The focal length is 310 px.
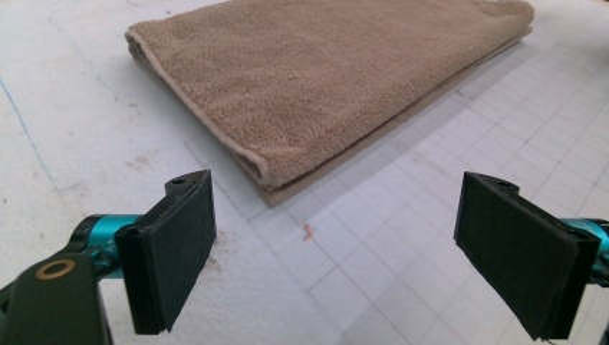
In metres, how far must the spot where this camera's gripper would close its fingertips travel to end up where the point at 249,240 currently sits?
0.064

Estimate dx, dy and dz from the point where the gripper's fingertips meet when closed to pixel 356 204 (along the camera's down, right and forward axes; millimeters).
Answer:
(11, 20, 65)

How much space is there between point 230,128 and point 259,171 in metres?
0.034

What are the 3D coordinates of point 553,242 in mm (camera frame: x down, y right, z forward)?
(15, 52, 65)

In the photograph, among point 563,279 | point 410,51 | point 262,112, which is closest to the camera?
point 563,279

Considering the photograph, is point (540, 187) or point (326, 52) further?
point (326, 52)

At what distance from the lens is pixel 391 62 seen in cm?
23.8

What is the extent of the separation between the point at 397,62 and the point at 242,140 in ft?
0.464

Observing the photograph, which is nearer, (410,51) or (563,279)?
(563,279)

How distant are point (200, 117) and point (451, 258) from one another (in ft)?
0.530

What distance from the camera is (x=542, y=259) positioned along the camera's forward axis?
2.66 inches

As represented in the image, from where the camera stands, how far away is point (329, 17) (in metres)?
0.276

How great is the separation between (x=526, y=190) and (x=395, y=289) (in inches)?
4.70

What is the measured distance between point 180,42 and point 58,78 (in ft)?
0.303

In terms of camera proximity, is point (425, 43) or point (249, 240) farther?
point (425, 43)

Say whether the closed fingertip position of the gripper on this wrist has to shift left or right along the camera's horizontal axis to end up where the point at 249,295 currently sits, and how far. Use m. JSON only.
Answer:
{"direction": "left", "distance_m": 0.035}

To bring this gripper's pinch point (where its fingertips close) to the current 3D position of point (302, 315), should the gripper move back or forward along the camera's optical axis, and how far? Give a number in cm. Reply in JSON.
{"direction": "forward", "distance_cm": 2.4}

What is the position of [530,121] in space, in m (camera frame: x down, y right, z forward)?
(-0.041, 0.181, 0.247)

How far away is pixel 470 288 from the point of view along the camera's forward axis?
154 mm

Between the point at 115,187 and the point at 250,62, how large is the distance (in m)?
0.121

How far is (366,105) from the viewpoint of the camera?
0.202 meters

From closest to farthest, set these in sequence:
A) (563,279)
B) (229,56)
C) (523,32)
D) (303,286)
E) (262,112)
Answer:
1. (563,279)
2. (303,286)
3. (262,112)
4. (229,56)
5. (523,32)

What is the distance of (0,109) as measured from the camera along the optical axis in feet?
0.653

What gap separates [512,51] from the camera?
1.058 ft

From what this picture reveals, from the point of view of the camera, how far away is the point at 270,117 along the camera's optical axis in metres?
0.188

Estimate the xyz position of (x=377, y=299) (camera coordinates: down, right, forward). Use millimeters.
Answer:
(59, 34, 146)

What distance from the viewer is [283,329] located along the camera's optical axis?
13.3 centimetres
